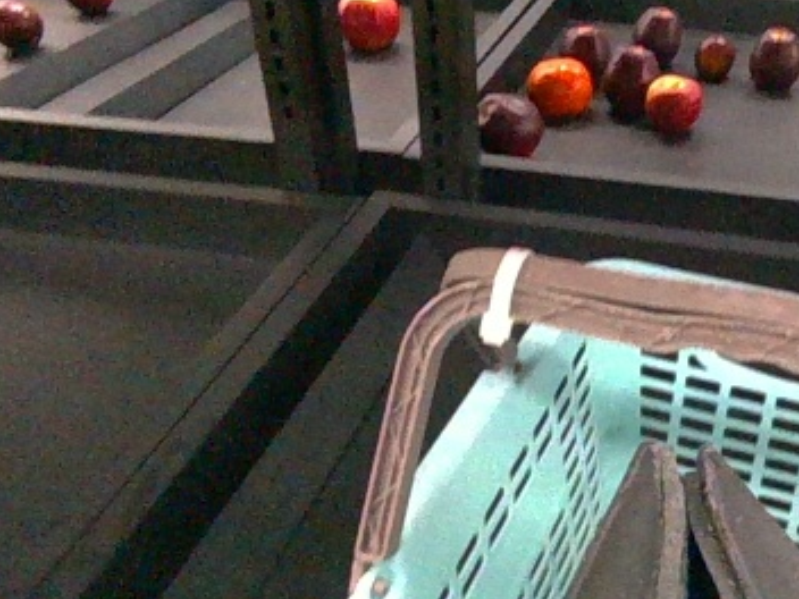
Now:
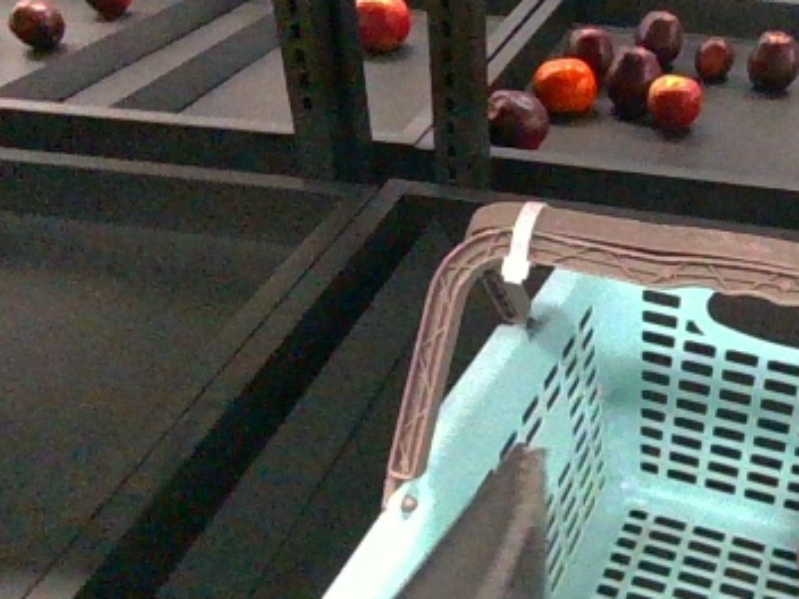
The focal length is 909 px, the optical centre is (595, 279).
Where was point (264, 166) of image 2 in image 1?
[245, 177]
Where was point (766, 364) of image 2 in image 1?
[774, 401]
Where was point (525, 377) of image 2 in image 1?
[512, 431]
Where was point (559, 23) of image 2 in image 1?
[554, 21]
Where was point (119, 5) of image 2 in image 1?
[100, 4]
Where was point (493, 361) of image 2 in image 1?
[475, 419]
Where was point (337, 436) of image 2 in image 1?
[316, 475]
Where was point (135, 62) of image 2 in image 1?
[115, 64]
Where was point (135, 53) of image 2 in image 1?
[115, 55]
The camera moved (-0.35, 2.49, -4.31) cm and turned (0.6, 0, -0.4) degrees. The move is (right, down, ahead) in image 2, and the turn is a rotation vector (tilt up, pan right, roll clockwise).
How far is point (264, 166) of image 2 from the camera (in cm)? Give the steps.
Match in image 1: (245, 177)
Lens distortion: small
With the camera's turn undone = (245, 177) rotated by (-0.6, 0, 0.4) degrees = (246, 184)
Disparity in x = 246 - 264 = -18 px
Pixels from centre = 246 - 595 = -349 px
Depth = (focal length × move right - pixels from centre × move ahead) / disparity = (909 × (-0.35) - (-349) × (-4.31)) / (-18) = (-318.15 - 1504.19) / (-18) = -1822.34 / (-18) = 101.2 cm
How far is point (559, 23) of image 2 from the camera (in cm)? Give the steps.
Match in image 1: (554, 21)
Lens distortion: small
With the camera's turn undone = (554, 21) rotated by (-0.6, 0, 0.4) degrees = (556, 31)
Disparity in y = 31 - 23 = 8 px, too small to triangulate
Estimated depth ≈ 150.5 cm
